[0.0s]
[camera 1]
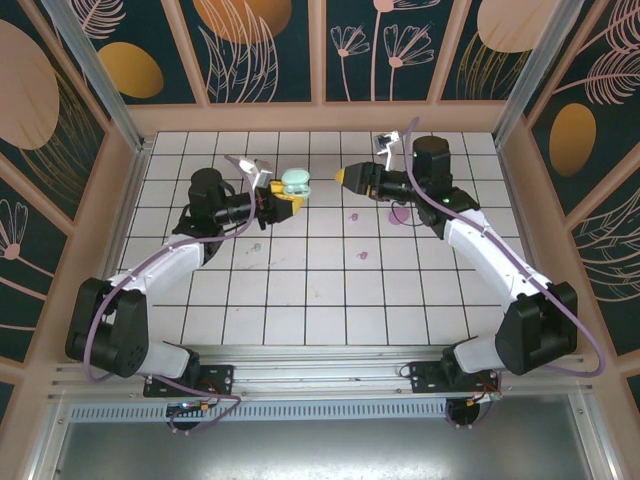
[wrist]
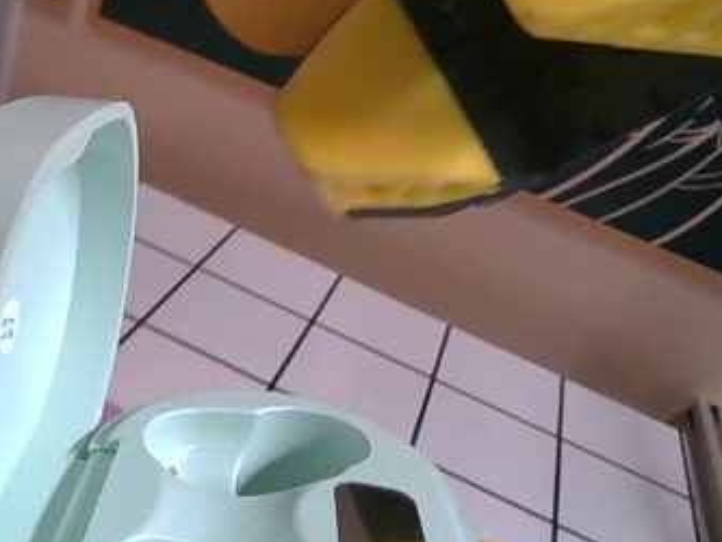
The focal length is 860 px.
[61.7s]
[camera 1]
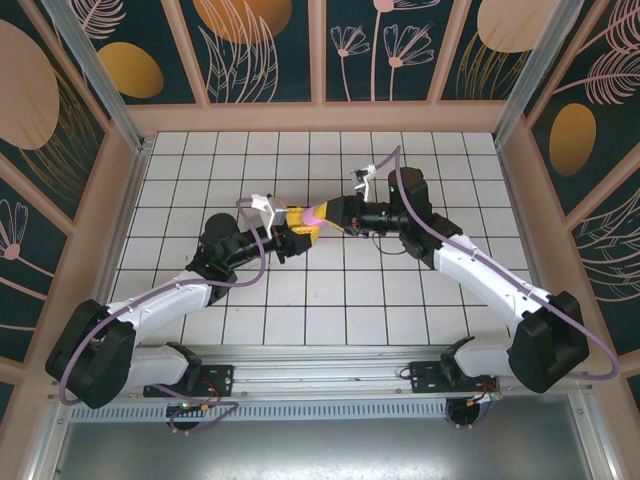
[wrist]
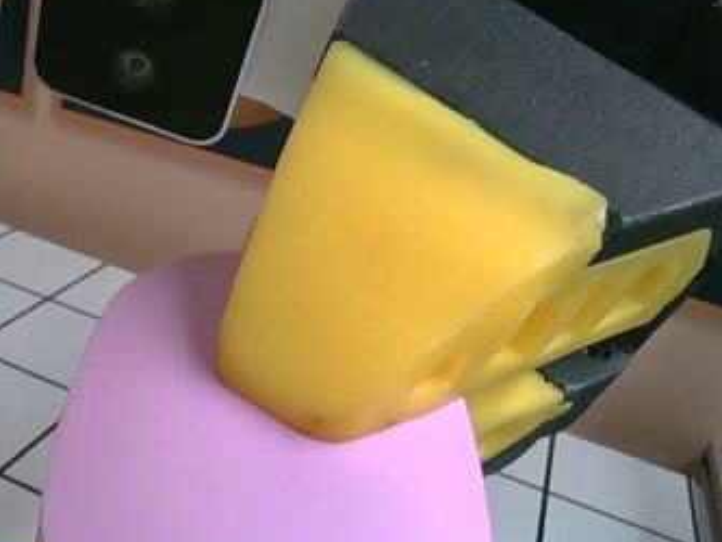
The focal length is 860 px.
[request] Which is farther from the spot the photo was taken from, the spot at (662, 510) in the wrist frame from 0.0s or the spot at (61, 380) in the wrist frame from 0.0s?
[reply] the spot at (662, 510) in the wrist frame from 0.0s
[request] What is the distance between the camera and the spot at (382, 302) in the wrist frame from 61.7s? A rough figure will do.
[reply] approx. 81 mm
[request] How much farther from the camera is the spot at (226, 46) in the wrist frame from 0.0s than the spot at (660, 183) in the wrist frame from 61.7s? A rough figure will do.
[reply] 665 mm
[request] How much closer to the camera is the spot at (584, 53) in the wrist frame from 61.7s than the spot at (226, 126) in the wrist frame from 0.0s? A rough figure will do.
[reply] 686 mm
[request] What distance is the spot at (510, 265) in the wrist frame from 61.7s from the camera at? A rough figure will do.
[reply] approx. 81 mm
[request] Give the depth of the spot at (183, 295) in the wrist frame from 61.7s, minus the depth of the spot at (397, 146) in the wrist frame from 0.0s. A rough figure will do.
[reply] -105 mm
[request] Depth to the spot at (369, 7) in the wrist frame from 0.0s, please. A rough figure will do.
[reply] approx. 208 mm
